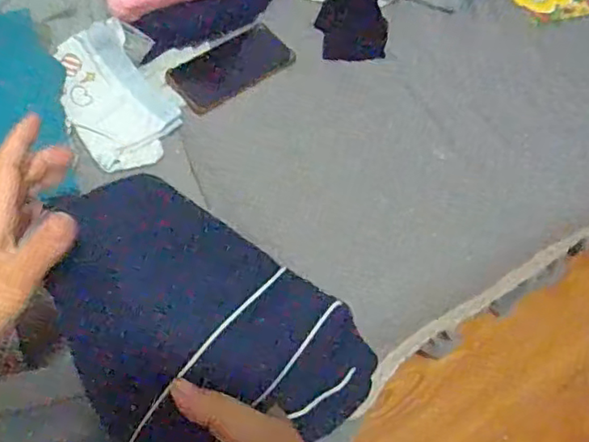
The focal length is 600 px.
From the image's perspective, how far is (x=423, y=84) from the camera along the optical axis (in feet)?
2.558

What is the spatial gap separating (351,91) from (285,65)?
8.8 centimetres

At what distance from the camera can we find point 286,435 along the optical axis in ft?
1.197

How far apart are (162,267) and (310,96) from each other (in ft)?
1.335

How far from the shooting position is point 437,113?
29.89 inches

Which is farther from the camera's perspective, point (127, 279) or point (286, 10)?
point (286, 10)

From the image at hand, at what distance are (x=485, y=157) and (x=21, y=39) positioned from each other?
1.817 feet

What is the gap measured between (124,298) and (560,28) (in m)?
0.768

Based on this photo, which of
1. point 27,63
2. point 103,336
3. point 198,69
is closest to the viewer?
point 103,336

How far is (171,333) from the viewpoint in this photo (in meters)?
0.384

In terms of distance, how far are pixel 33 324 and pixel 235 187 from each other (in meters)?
0.345

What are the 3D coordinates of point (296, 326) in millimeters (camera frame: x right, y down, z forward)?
(-1, 70, 406)

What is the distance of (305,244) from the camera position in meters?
0.663

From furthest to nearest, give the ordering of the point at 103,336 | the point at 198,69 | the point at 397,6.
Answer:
the point at 397,6 → the point at 198,69 → the point at 103,336

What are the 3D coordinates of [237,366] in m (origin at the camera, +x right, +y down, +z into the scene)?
(-0.038, 0.094, 0.388)

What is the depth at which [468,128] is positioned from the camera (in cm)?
75.1

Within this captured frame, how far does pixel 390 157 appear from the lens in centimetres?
72.4

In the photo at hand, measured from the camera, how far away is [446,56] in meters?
0.818

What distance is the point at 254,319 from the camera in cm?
40.0

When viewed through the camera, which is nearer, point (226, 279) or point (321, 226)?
point (226, 279)

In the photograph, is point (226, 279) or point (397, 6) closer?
point (226, 279)

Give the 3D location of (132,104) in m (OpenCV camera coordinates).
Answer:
(-0.190, -0.136, 0.673)

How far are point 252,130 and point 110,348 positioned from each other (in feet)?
1.282
